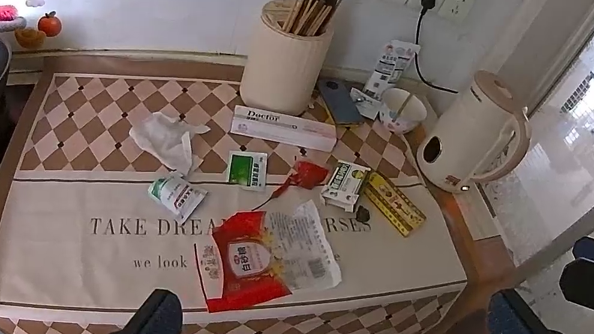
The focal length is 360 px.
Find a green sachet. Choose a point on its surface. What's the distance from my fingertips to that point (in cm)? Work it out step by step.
Where the fingertips would meet: pixel (331, 274), depth ≈ 13.1 cm
Green sachet: pixel (245, 169), depth ≈ 62.3 cm
Ahead = object depth - fingertip depth = 62.3 - 13.1 = 49.2 cm
Right of the fingertips ≈ -15.2 cm
Down from the fingertips ≈ -5.2 cm
Total distance = √(ahead² + right² + down²) = √(49.2² + (-15.2)² + (-5.2)²) = 51.8 cm
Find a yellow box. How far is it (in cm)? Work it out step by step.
Pixel: (394, 205)
Edge pixels: (366, 177), (417, 228)
Size in pixels = √((417 - 366)² + (228 - 177)²) = 72 px
Physical size ≈ 13.5 cm
Depth = focal length · physical size / size in pixels = 360 · 13.5 / 72 = 67.5 cm
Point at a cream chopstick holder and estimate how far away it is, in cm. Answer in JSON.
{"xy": [285, 64], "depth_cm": 63.7}
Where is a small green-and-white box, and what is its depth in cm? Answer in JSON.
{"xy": [344, 186], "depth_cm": 63.8}
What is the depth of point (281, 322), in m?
0.516
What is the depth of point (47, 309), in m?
0.353
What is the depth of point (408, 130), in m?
0.832
